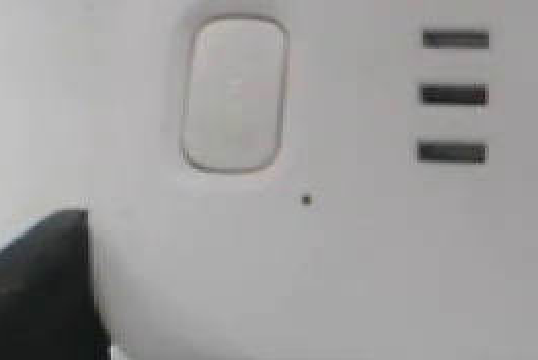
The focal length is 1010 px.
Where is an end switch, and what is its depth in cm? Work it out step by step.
Pixel: (235, 91)
Endpoints: (226, 170), (243, 17)
Apparent size = √((243 − 226)² + (170 − 17)²) = 154 px
True size ≈ 1.8 cm
Depth = focal length × true size ÷ apparent size = 1010 × 1.8 ÷ 154 = 11.8 cm
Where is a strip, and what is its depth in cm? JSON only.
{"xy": [428, 223], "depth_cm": 10.8}
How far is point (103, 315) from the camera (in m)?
0.111
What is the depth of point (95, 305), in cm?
12.0
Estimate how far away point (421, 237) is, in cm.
10.8
